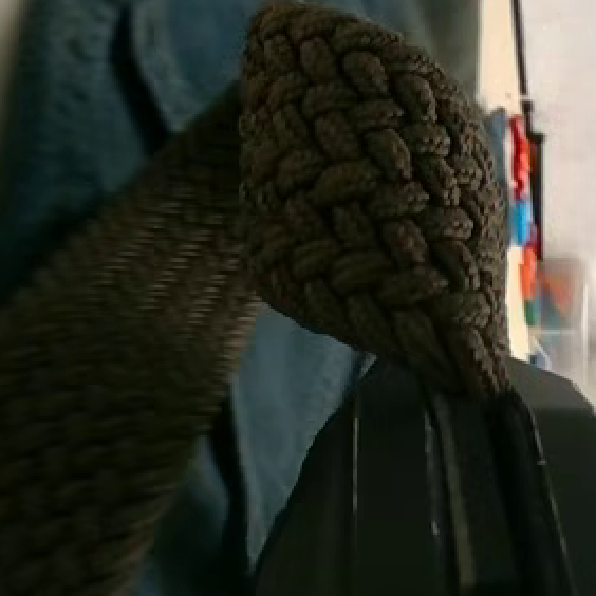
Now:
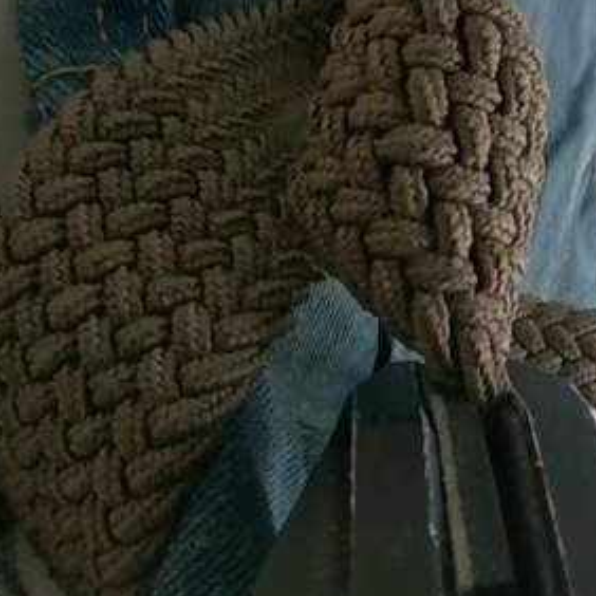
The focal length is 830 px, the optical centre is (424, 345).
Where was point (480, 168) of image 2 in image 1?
moved
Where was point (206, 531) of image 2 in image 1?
out of view
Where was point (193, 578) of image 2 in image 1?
out of view
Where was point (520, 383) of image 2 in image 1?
on the gripper
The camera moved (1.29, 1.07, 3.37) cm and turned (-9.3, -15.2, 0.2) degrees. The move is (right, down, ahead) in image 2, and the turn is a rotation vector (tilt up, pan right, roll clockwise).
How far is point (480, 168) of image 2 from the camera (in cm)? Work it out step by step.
Match in image 1: it moved, so can't triangulate
Depth by eye ≈ 8.1 cm
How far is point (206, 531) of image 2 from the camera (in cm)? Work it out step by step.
Match in image 1: out of view, so can't triangulate
Depth by eye ≈ 8.1 cm
